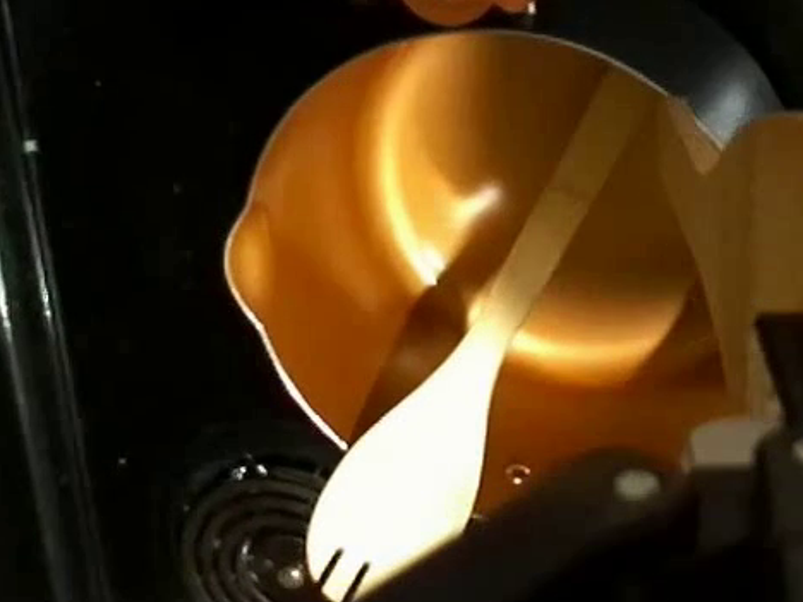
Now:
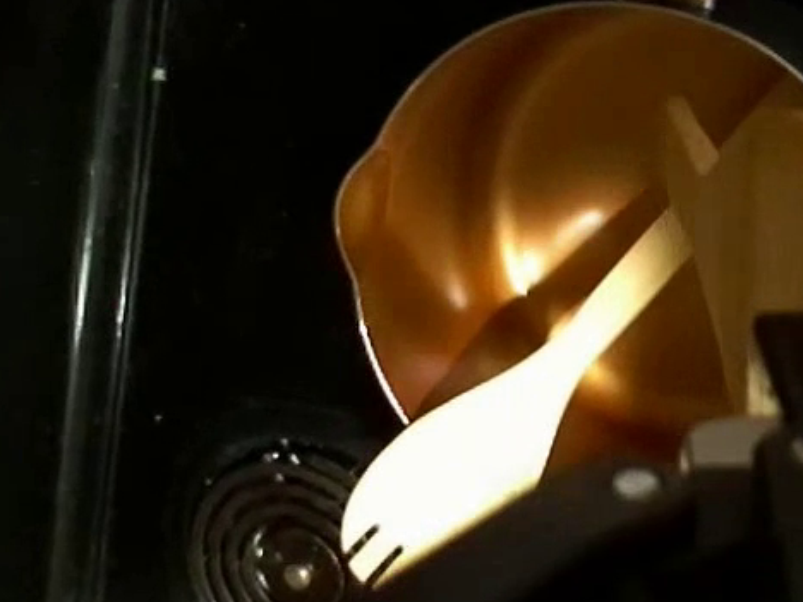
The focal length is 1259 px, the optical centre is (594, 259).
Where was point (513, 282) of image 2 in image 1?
[421, 273]
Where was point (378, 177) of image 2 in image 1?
[260, 228]
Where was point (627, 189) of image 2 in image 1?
[510, 159]
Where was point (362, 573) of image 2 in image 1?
[335, 594]
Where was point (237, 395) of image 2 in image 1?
[190, 426]
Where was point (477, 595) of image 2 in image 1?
on the gripper
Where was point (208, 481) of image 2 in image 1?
[185, 507]
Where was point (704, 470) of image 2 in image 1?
on the gripper
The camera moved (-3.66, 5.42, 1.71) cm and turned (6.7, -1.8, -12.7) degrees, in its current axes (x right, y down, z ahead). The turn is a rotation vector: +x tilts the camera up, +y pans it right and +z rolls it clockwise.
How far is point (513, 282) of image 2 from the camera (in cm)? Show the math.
In image 1: (421, 273)
Lens distortion: small
Without the rotation = (421, 273) rotated by (-6.7, 1.8, 12.7) degrees = (445, 385)
Parallax in y = 385 - 282 = 103 px
Pixels from centre = 385 - 259 = 126 px
Depth = (focal length · move down - pixels from centre · move ahead) / parallax = (1259 · 5.42 - 126 · 1.71) / 103 = (6823.78 - 215.46) / 103 = 6608.32 / 103 = 64.2 cm
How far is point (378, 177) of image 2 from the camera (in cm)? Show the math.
In image 1: (260, 228)
Lens distortion: small
Without the rotation = (260, 228) rotated by (-6.7, 1.8, 12.7) degrees = (300, 306)
Parallax in y = 306 - 177 = 129 px
Pixels from centre = 306 - 259 = 47 px
Depth = (focal length · move down - pixels from centre · move ahead) / parallax = (1259 · 5.42 - 47 · 1.71) / 129 = (6823.78 - 80.37) / 129 = 6743.41 / 129 = 52.3 cm
